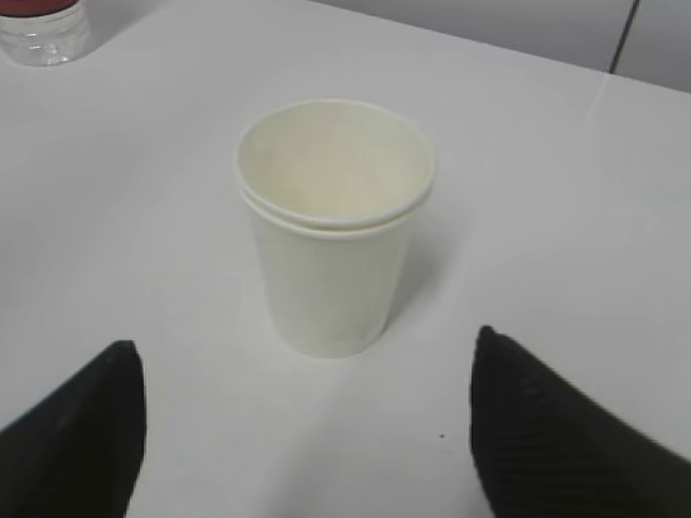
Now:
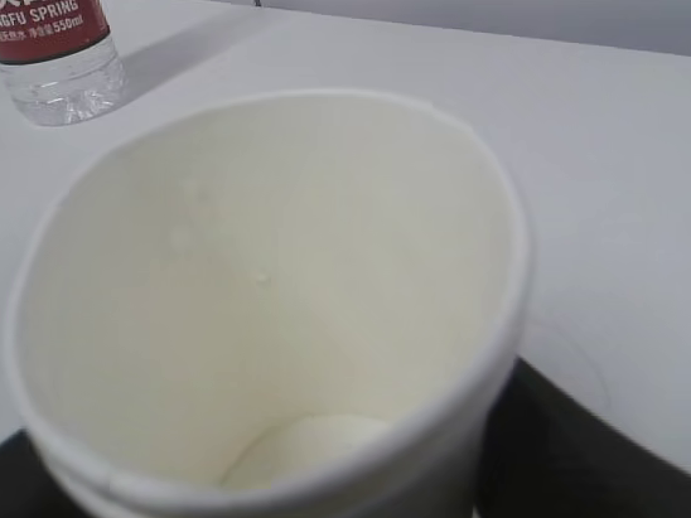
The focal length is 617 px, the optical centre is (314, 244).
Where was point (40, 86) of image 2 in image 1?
[31, 35]
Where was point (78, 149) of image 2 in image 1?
[70, 88]
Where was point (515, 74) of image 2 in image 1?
[386, 52]
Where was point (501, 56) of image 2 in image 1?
[376, 36]
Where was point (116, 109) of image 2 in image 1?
[87, 55]
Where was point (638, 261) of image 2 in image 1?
[455, 173]
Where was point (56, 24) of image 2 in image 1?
out of view
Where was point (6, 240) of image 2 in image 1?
[46, 156]
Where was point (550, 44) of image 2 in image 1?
[407, 30]
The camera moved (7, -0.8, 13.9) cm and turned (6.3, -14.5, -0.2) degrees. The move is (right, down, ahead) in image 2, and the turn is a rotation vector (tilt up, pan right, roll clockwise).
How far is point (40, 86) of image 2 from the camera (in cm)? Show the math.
In image 1: (31, 35)
Lens distortion: small
With the camera's turn undone = (31, 35) rotated by (-6.3, 14.5, 0.2) degrees = (210, 120)
Parallax in x = 210 − 40 = 170 px
Pixels from centre = 210 − 314 = -104 px
Depth = (focal length × move right − pixels from centre × move ahead) / parallax = (617 × 7 − (-104) × 13.9) / 170 = (4319 − (-1445.6)) / 170 = 5764.6 / 170 = 33.9 cm
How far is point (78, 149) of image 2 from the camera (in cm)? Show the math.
In image 1: (70, 88)
Lens distortion: small
With the camera's turn undone = (70, 88) rotated by (-6.3, 14.5, 0.2) degrees = (241, 166)
Parallax in x = 241 − 78 = 163 px
Pixels from centre = 241 − 314 = -73 px
Depth = (focal length × move right − pixels from centre × move ahead) / parallax = (617 × 7 − (-73) × 13.9) / 163 = (4319 − (-1014.7)) / 163 = 5333.7 / 163 = 32.7 cm
